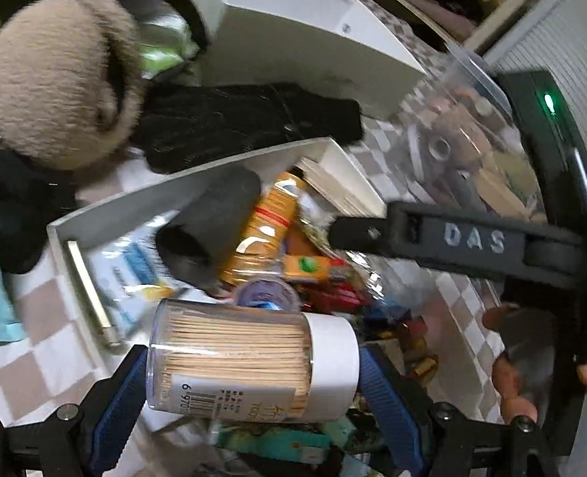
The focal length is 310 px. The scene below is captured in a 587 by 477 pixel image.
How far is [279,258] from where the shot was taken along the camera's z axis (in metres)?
0.225

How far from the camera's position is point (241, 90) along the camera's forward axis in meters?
0.316

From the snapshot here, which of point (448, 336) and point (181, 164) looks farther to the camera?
point (448, 336)

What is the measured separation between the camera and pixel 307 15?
19.31 inches

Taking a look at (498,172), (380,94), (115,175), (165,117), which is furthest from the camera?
(380,94)

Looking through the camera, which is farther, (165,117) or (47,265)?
(165,117)

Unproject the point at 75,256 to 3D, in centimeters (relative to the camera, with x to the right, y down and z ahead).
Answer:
(-14.8, 0.9, 17.3)

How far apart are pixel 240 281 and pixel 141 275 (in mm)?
69

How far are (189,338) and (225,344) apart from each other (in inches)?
0.52

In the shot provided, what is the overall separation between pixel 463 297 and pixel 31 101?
1.626 feet

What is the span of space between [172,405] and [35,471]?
0.159m

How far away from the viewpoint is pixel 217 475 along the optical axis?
155 millimetres

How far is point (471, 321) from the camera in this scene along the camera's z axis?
0.354 metres

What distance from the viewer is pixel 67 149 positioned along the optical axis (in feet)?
0.576

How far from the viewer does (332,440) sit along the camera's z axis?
0.606ft

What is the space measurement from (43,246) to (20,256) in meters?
0.021

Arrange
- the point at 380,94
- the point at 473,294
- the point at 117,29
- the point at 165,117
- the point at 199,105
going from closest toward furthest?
1. the point at 117,29
2. the point at 165,117
3. the point at 199,105
4. the point at 473,294
5. the point at 380,94

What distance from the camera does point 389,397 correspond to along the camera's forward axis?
0.084 metres

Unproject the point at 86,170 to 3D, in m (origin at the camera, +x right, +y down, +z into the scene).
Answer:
(-0.177, -0.064, 0.220)

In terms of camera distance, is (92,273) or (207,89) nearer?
(92,273)

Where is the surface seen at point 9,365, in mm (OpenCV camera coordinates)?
(-196, 85, 132)

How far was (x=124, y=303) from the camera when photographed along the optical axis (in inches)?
7.08

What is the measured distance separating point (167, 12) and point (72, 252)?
0.325 metres
